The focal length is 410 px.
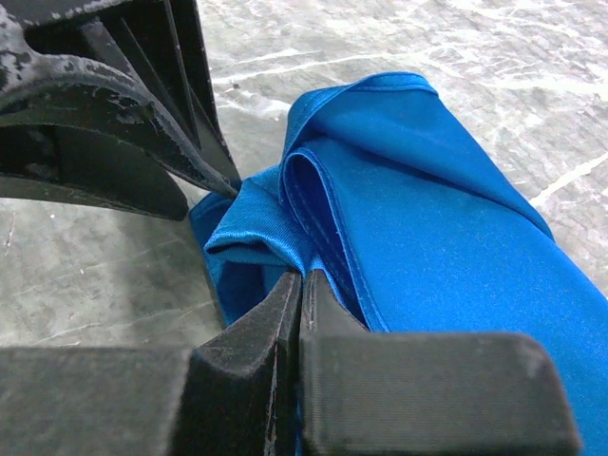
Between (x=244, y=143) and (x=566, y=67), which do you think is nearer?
(x=244, y=143)

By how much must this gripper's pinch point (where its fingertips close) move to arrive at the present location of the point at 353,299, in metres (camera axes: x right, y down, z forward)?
(0.018, 0.009, 0.007)

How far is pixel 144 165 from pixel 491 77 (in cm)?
19.8

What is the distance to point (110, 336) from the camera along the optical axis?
0.161 m

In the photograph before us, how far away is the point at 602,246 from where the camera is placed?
0.186 meters

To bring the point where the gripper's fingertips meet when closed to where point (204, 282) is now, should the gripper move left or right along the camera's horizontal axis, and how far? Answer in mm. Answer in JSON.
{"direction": "left", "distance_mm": 42}

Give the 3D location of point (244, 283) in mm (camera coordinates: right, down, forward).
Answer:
(-24, 22, 166)

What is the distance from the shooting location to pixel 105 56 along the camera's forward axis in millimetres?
93

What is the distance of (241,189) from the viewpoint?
166 mm

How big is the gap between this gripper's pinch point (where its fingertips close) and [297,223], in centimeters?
2.2

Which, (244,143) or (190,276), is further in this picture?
(244,143)

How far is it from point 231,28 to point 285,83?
0.055 m

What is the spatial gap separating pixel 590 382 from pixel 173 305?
0.159m

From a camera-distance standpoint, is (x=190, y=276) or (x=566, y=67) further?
(x=566, y=67)

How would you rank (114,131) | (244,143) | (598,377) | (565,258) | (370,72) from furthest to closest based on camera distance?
(370,72) → (244,143) → (565,258) → (598,377) → (114,131)

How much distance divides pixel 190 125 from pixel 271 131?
2.96 inches

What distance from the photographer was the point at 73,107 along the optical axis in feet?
0.304

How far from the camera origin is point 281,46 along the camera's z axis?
0.792 feet

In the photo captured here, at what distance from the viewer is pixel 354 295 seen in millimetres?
157

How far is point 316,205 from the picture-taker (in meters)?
0.166

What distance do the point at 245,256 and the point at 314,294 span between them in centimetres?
4.4

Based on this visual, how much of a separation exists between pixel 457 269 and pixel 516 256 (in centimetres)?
2.5

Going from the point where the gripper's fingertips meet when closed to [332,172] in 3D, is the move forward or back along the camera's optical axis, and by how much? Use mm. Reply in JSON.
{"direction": "forward", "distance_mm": 30}

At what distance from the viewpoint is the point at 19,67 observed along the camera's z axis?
0.069 meters

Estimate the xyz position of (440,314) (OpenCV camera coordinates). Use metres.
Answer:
(0.052, 0.033, 0.155)

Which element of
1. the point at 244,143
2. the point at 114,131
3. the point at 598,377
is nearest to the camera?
the point at 114,131

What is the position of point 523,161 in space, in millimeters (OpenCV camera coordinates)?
(114, -34, 207)
